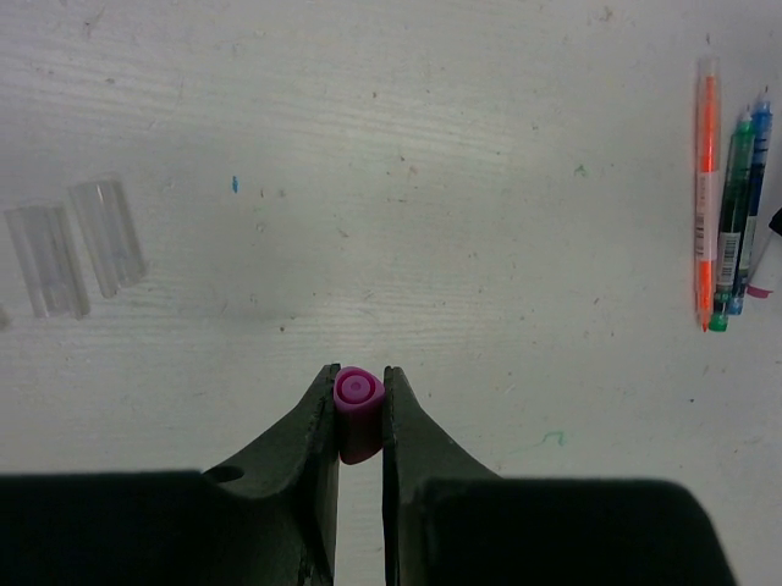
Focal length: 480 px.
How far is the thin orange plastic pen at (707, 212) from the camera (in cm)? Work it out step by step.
Actual size ≈ 14.5 cm
Opposite edges: (706, 330), (709, 58)
Size in pixels = √((709 − 706)² + (330 − 58)²) = 272 px
Depth = focal length × actual size ÷ size in pixels = 480 × 14.5 ÷ 272 = 25.6 cm
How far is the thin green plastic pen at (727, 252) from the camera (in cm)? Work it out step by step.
Actual size ≈ 12.1 cm
Opposite edges: (717, 331), (748, 109)
Size in pixels = √((748 − 717)² + (331 − 109)²) = 224 px
Depth = focal length × actual size ÷ size in pixels = 480 × 12.1 ÷ 224 = 25.9 cm
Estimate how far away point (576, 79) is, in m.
0.215
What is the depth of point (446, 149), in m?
0.207
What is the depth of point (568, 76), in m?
0.214
